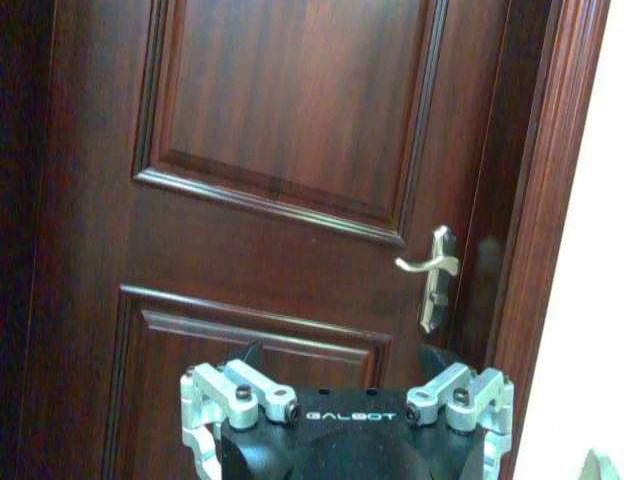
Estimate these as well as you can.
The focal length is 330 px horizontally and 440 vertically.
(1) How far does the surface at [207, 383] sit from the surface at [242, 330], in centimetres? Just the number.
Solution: 41.2
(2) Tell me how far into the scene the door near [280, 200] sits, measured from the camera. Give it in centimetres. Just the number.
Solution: 53.6
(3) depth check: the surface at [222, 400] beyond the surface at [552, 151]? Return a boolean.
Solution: False
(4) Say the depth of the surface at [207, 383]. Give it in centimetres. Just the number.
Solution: 14.7
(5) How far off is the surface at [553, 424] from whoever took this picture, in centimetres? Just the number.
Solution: 56.2
